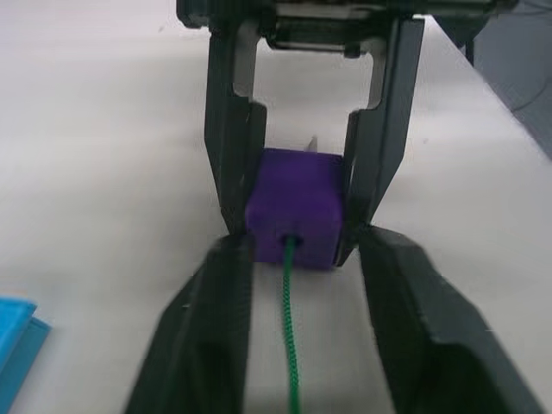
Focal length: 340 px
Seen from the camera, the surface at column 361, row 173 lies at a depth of 3.6 inches.
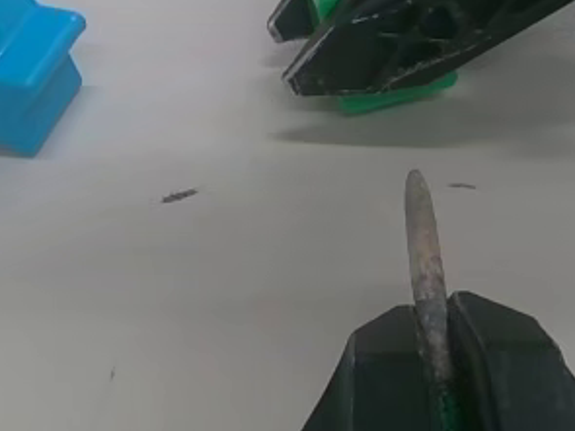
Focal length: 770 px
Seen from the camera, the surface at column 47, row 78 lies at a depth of 6.8 inches.
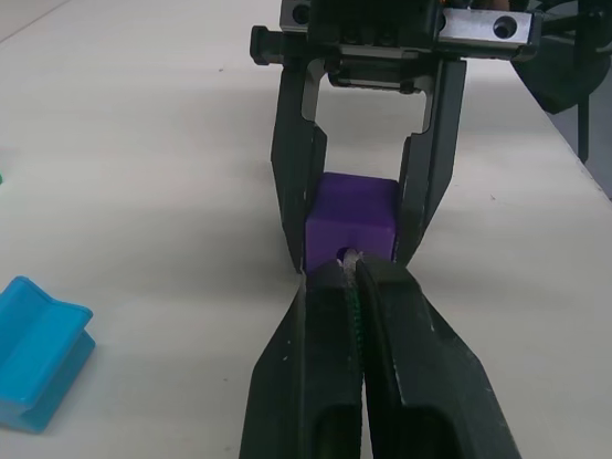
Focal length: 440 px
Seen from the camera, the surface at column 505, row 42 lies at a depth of 4.8 inches.
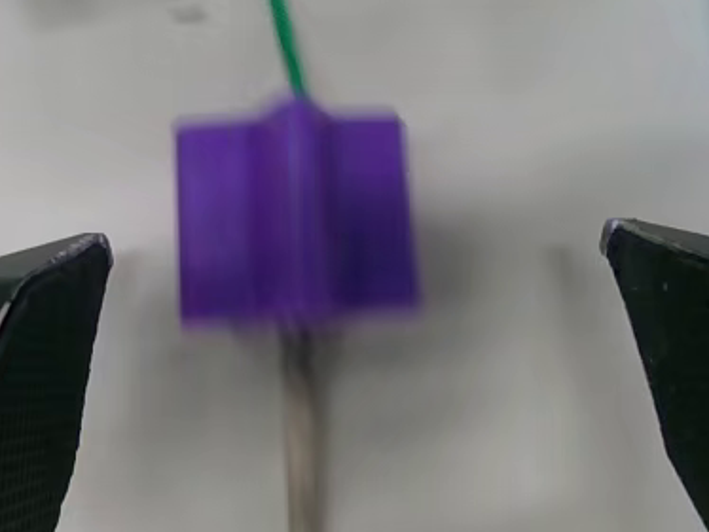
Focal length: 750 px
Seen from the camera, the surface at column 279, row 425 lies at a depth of 4.3 inches.
